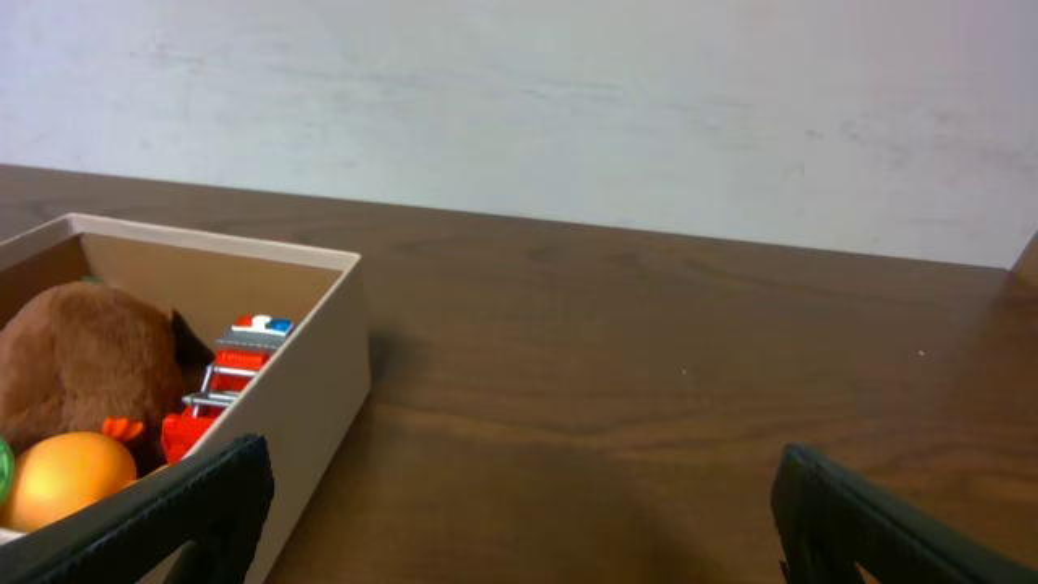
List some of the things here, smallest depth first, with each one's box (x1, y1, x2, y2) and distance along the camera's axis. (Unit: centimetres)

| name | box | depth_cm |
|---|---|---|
| orange ball | [0, 432, 136, 532] | 21.2 |
| brown plush toy | [0, 282, 211, 453] | 24.0 |
| white box | [0, 214, 370, 582] | 24.9 |
| red toy truck | [162, 315, 294, 464] | 26.5 |

